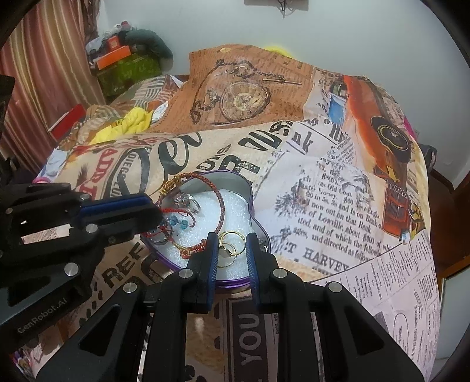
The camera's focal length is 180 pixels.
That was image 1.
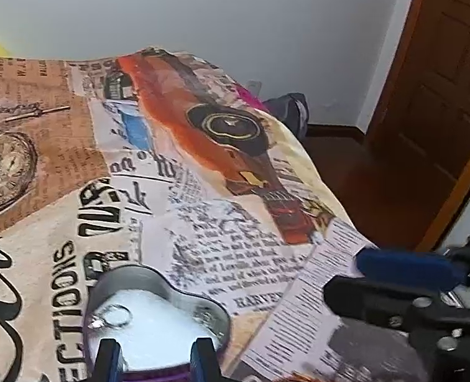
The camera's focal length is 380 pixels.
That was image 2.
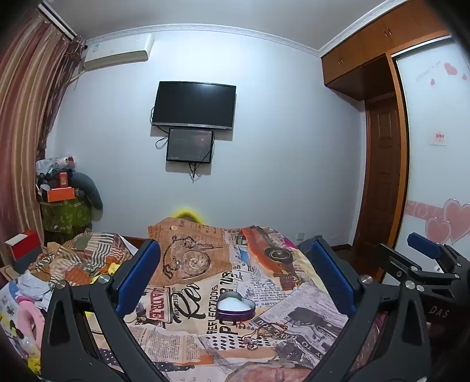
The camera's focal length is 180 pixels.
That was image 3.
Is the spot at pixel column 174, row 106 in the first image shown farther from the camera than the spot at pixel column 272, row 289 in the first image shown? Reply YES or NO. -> YES
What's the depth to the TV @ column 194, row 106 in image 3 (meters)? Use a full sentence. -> Seen from the camera, the TV @ column 194, row 106 in image 3 lies at a depth of 1.437 metres.
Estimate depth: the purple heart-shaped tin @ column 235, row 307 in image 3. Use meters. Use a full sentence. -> Seen from the camera, the purple heart-shaped tin @ column 235, row 307 in image 3 lies at a depth of 0.386 metres.
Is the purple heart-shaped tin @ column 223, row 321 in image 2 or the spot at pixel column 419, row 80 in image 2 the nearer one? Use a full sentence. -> Between the purple heart-shaped tin @ column 223, row 321 in image 2 and the spot at pixel column 419, row 80 in image 2, the lens is nearest to the purple heart-shaped tin @ column 223, row 321 in image 2.
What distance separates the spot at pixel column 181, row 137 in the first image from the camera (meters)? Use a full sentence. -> The z-distance from the camera to the spot at pixel column 181, row 137 in the first image is 0.258 metres.
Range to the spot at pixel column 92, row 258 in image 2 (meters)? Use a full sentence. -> The spot at pixel column 92, row 258 in image 2 has a depth from the camera of 0.288 metres.
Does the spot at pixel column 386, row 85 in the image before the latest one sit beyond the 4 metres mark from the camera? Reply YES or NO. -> NO
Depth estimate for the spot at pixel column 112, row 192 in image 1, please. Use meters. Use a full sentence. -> In camera coordinates, the spot at pixel column 112, row 192 in image 1 has a depth of 0.203 metres.
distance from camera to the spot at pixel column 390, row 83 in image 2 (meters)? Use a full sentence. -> The z-distance from the camera to the spot at pixel column 390, row 83 in image 2 is 2.026 metres.
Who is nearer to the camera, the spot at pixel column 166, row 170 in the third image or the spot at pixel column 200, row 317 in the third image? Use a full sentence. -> Between the spot at pixel column 166, row 170 in the third image and the spot at pixel column 200, row 317 in the third image, the one closer to the camera is the spot at pixel column 200, row 317 in the third image.
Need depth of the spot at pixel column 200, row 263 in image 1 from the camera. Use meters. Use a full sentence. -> Measured from the camera, the spot at pixel column 200, row 263 in image 1 is 0.088 metres away.
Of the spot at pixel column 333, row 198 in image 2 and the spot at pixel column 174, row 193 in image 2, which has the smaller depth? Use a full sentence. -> Of the spot at pixel column 333, row 198 in image 2 and the spot at pixel column 174, row 193 in image 2, the one in front from the camera's view is the spot at pixel column 174, row 193 in image 2.
